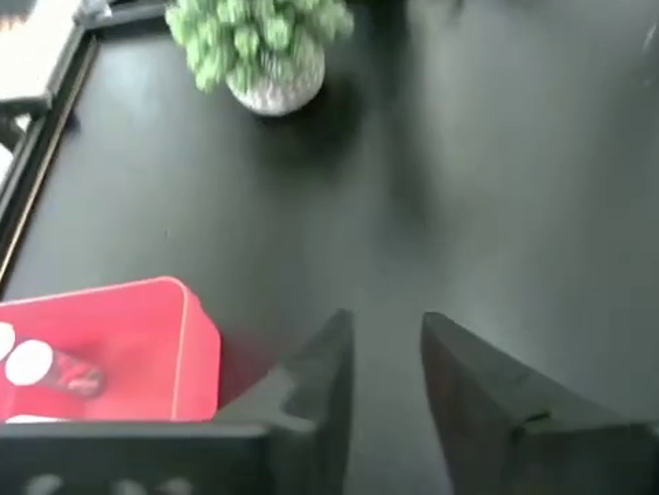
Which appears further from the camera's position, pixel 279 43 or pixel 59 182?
pixel 59 182

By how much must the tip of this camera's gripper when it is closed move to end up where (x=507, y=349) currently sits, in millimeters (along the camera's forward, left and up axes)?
(191, -108, -51)

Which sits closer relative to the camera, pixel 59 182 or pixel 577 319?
pixel 577 319

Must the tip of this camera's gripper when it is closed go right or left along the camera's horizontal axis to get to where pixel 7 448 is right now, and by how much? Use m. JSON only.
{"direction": "left", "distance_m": 0.041}

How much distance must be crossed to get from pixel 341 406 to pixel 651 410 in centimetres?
28.3

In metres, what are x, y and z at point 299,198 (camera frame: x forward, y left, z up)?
(0.392, 0.025, 0.043)

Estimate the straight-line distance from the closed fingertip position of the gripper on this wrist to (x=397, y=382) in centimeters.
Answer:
21.4

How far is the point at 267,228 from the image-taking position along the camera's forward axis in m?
0.385

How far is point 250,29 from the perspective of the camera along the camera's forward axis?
35.4 centimetres

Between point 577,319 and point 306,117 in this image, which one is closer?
point 577,319

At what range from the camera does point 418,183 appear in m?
0.373

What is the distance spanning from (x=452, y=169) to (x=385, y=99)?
104 millimetres

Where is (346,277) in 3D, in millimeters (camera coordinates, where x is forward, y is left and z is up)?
(349, -14, -23)

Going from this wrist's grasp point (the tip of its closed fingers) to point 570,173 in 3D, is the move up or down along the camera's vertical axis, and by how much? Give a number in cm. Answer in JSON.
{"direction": "up", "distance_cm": 7.9}

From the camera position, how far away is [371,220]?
366 millimetres

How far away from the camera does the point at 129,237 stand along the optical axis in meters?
0.414

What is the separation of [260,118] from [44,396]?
0.305 meters

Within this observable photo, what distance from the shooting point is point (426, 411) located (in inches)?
11.61

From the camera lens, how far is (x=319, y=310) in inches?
13.51

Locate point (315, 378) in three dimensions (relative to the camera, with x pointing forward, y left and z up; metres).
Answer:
(0.070, 0.002, -0.021)

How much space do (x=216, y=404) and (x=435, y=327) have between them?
0.246m

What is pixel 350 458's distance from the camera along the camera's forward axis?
29.3 centimetres

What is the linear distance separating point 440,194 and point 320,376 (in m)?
0.313

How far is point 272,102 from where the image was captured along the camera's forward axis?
1.403 ft

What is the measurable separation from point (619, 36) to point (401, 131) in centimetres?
22.2
